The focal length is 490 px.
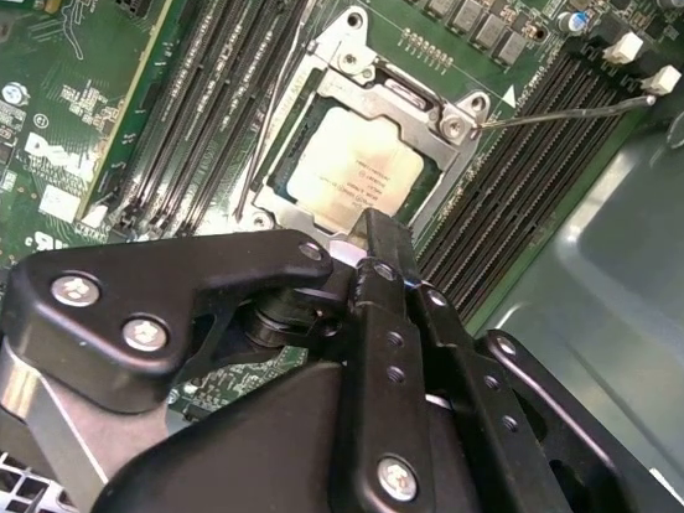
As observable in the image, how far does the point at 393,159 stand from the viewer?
0.624ft

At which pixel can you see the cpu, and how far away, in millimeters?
[353, 169], 190 millimeters

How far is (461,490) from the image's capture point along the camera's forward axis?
0.241ft

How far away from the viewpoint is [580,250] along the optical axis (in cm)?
20.3

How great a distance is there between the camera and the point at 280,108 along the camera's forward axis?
0.610 ft

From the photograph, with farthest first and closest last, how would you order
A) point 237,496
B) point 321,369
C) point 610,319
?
point 610,319 > point 321,369 > point 237,496

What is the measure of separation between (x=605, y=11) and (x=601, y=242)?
0.09 meters

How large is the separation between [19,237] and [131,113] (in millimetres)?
85

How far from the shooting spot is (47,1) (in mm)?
156

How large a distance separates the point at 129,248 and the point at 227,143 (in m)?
0.12

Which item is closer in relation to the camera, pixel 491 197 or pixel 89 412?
pixel 89 412

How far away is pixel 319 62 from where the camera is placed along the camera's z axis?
7.11 inches

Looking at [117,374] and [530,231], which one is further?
[530,231]

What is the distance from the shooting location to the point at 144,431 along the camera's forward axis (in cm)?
6.5

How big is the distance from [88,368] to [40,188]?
0.525 ft

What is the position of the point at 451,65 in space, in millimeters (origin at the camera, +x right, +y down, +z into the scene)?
(41, -72, 186)

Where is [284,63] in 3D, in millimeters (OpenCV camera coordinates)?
(-21, -70, 180)

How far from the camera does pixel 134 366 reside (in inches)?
2.48
